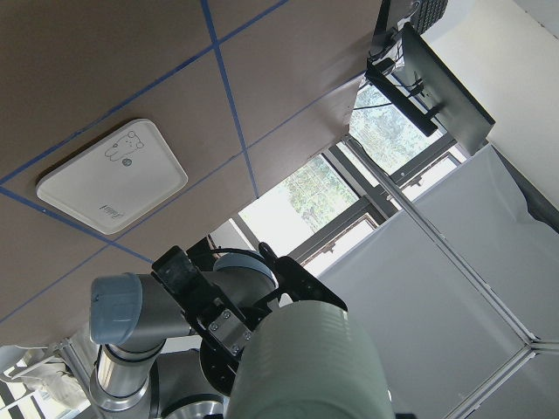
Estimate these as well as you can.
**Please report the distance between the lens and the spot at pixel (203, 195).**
Estimated at 1.098 m.

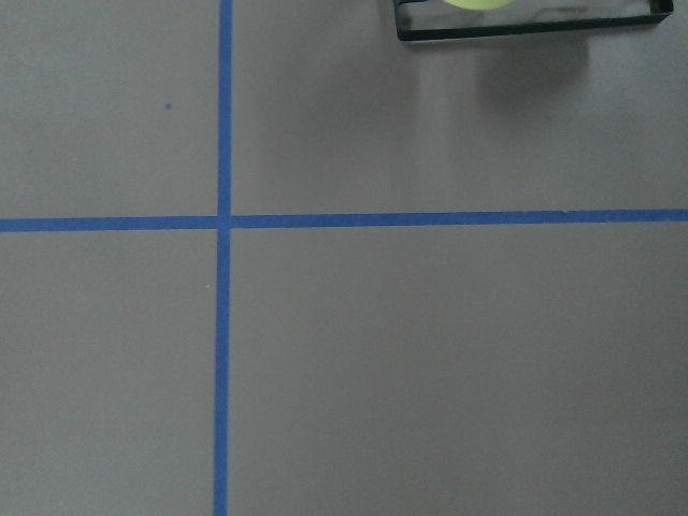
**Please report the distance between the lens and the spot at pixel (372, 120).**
Estimated at 0.397 m.

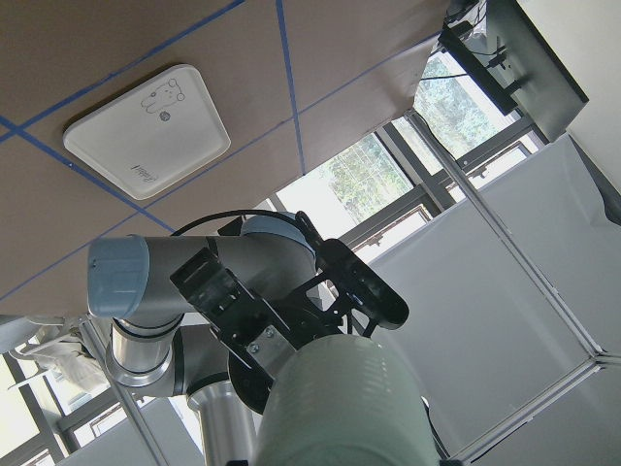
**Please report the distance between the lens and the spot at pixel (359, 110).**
Estimated at 1.185 m.

